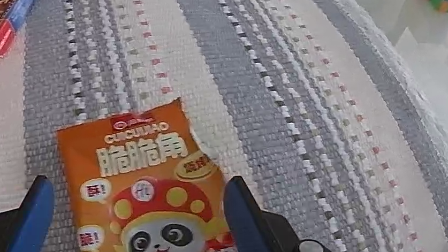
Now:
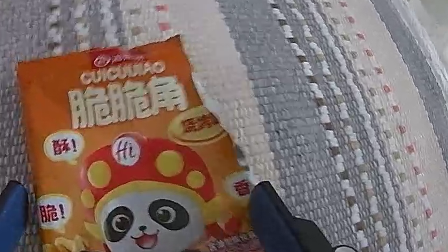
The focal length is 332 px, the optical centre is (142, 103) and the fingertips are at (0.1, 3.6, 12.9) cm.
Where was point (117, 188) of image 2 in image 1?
[137, 218]
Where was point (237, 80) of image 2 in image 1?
[225, 128]
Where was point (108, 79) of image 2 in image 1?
[126, 138]
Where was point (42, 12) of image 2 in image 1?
[67, 84]
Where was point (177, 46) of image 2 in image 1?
[177, 107]
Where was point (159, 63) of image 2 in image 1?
[164, 123]
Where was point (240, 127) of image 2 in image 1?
[228, 165]
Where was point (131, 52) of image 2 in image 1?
[142, 116]
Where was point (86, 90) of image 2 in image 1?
[110, 147]
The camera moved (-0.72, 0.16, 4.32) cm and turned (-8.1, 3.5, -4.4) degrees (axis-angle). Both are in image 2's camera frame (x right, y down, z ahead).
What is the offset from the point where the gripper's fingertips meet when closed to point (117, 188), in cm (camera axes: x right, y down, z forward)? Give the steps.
Match in image 1: (137, 218)
Lens distortion: too large to triangulate
Estimated depth ≈ 11.9 cm
Right of the camera = (x − centre x) × depth / focal length = (117 − 142) × 11.9 / 332 = -0.9 cm
Down from the camera = (y − centre y) × depth / focal length = (188 − 103) × 11.9 / 332 = 3.0 cm
Offset = (right, down, depth) − fingertips = (-0.9, 3.0, 11.9) − (0.1, 3.6, 12.9) = (-1.0, -0.6, -1.0) cm
Would the fingertips close on that exact spot? yes
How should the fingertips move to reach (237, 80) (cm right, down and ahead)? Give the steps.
Match in image 1: (225, 128)
Lens distortion: small
With the camera's turn undone = (225, 128) rotated by (8.1, -3.5, 4.4) degrees = (203, 86)
Shift in x = 203 − 237 = -34 px
Pixels from centre = 203 − 142 = 61 px
Depth = (focal length × move right − pixels from centre × move ahead) / shift = (332 × (-0.72) − 61 × 4.32) / (-34) = (-239.04 − 263.52) / (-34) = -502.56 / (-34) = 14.8 cm
Right of the camera ≈ 4.4 cm
Down from the camera ≈ -1.1 cm
Offset = (right, down, depth) − fingertips = (4.4, -1.1, 14.8) − (0.1, 3.6, 12.9) = (4.3, -4.7, 1.9) cm
Would the fingertips close on that exact spot? no
